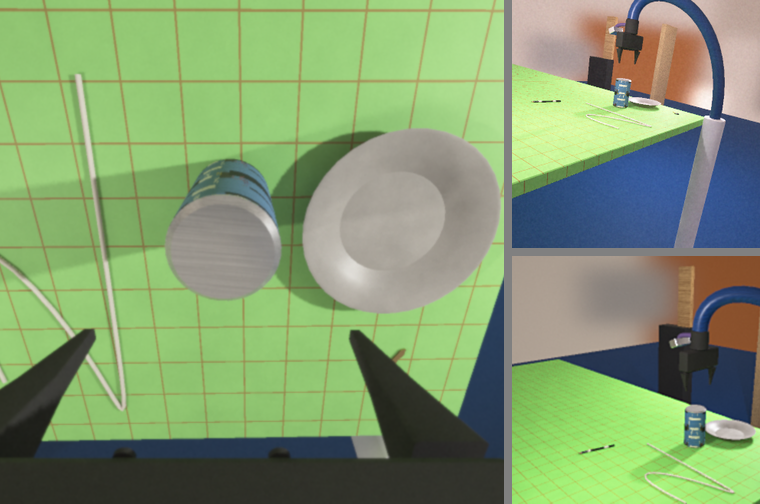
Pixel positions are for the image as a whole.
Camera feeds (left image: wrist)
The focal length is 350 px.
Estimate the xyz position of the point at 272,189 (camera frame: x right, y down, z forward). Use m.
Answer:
(0.018, -0.054, 0.304)

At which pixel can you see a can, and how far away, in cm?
(224, 233), 19.0 cm

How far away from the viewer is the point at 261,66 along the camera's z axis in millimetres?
265

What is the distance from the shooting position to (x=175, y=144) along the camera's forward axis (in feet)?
0.94

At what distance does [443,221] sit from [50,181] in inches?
13.65

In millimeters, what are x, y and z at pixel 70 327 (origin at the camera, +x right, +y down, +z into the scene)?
(-187, 78, 361)

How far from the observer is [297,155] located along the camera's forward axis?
29.2 cm

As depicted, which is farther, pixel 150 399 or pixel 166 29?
pixel 150 399

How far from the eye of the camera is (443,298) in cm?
35.3

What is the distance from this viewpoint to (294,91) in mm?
272

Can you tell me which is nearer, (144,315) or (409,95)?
(409,95)

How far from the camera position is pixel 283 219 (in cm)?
31.6

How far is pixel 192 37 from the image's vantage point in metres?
0.26

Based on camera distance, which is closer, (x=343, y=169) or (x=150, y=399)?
(x=343, y=169)

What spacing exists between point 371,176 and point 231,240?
163 millimetres

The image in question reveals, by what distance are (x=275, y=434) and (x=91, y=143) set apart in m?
0.38

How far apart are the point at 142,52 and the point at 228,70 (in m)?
0.07

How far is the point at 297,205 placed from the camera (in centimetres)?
31.0

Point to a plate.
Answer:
[401, 220]
